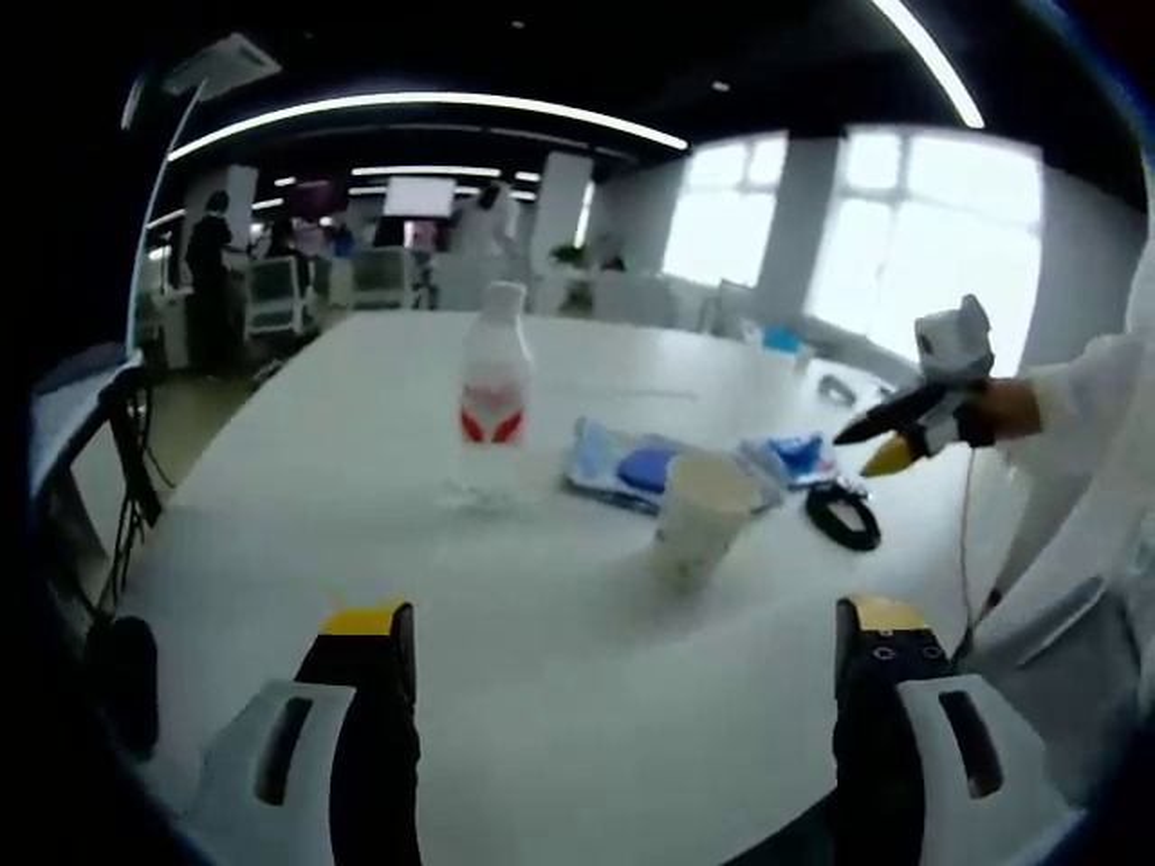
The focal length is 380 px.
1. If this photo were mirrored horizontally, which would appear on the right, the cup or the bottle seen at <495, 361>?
the bottle
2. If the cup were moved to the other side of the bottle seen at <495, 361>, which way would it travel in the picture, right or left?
left
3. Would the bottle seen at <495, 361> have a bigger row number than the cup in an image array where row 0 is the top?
no
